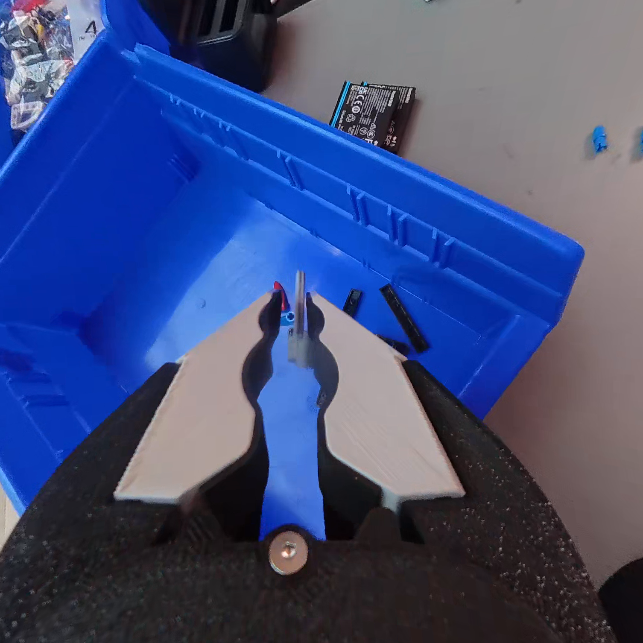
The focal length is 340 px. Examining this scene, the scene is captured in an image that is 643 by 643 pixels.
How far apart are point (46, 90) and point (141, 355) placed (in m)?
0.28

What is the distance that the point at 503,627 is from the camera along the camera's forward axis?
4.5cm

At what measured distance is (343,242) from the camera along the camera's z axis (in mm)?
228

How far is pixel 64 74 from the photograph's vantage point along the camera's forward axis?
322 mm

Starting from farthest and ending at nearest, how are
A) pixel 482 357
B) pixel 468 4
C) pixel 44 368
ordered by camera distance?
pixel 468 4 → pixel 44 368 → pixel 482 357

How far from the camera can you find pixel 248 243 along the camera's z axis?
0.27 metres

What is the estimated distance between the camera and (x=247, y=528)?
204 millimetres

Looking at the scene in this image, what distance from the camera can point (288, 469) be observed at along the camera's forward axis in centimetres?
22.0

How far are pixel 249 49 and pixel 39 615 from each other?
333mm

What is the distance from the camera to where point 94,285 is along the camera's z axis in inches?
10.98

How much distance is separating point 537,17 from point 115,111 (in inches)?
11.53

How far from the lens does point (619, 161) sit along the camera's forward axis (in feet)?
0.71

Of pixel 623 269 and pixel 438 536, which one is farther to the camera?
pixel 623 269

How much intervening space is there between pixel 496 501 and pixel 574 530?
16.6cm

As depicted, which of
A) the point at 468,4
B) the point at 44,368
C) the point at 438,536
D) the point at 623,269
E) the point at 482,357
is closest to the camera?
the point at 438,536

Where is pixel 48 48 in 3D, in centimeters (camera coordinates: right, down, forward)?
(-26.9, -26.6, 32.9)

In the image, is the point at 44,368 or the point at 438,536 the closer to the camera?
the point at 438,536

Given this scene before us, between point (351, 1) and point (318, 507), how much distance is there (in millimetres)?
392

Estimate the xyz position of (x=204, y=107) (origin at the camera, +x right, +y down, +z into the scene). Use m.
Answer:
(-0.069, -0.123, 0.199)

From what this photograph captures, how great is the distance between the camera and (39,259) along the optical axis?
23.7cm

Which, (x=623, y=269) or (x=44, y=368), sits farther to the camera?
(x=44, y=368)

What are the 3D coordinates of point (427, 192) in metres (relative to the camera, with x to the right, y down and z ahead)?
(0.039, -0.048, 0.135)

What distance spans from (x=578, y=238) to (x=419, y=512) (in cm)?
21.5
